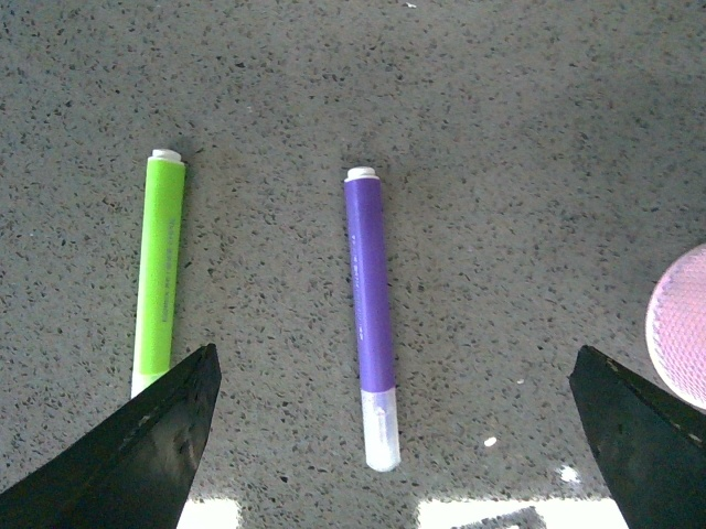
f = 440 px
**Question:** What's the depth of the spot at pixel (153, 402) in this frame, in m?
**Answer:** 0.076 m

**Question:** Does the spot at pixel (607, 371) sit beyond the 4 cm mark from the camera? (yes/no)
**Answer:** Yes

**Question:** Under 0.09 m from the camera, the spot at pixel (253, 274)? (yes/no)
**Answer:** No

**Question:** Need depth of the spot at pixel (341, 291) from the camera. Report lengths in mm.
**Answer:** 204 mm

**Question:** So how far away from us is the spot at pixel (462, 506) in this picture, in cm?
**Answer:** 20.7 cm

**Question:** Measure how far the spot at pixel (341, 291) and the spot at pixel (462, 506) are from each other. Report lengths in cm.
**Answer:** 11.7 cm

